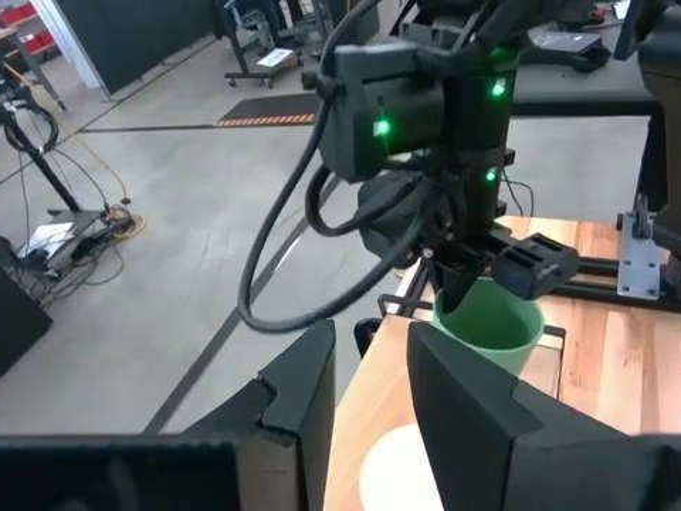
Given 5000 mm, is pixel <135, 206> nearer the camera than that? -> yes
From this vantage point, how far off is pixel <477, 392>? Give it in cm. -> 7.0
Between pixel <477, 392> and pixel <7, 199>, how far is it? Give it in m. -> 4.432
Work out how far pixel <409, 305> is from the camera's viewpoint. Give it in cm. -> 57.1
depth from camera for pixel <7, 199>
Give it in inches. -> 140.6
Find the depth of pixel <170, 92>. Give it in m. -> 4.999
